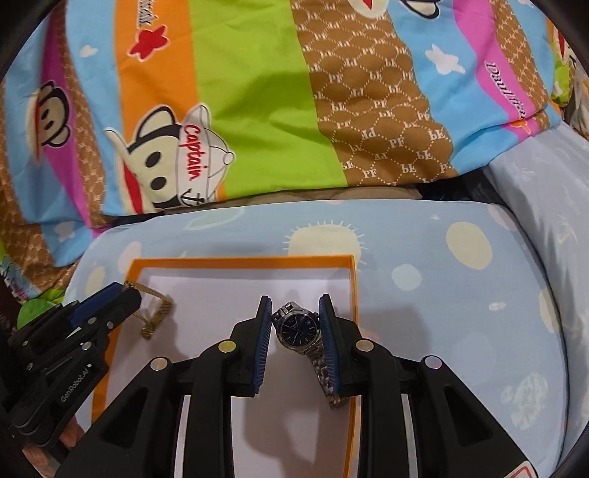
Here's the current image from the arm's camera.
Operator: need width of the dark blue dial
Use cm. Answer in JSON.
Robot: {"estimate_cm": 1.7}
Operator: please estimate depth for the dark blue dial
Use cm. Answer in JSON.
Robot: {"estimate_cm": 10.8}
